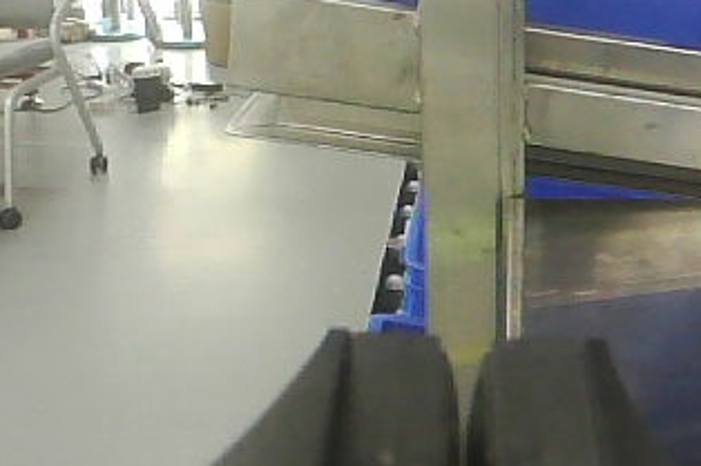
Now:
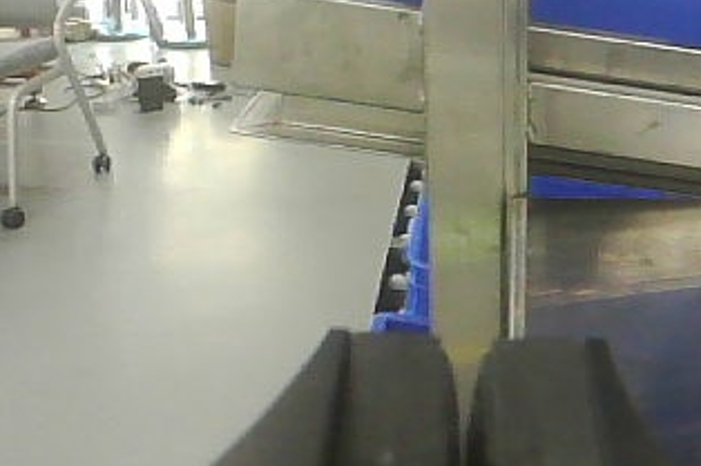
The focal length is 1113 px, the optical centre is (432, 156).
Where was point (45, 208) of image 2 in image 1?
[42, 209]
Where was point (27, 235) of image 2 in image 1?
[25, 236]
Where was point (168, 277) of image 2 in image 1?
[165, 278]
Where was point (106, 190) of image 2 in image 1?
[102, 191]
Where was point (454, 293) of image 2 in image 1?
[451, 294]
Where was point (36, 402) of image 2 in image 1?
[33, 403]
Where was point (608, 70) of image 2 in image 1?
[604, 70]
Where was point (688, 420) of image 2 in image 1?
[685, 422]
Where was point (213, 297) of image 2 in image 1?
[210, 298]
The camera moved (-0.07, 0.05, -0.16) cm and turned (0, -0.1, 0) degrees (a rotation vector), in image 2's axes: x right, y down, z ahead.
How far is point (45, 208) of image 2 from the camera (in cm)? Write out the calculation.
In image 1: (42, 209)
Lens distortion: small
Corrected for the turn = (42, 209) rotated by (0, 0.1, 0) degrees = (44, 209)
Parallax in x = 44 - 45 = -1 px, too small to triangulate
Depth: about 260.8 cm
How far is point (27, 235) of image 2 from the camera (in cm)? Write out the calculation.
In image 1: (25, 236)
Lens distortion: small
Corrected for the turn = (25, 236) rotated by (0, 0.1, 0) degrees = (27, 236)
Parallax in y = 236 - 235 = 1 px, too small to triangulate
Depth: about 244.8 cm
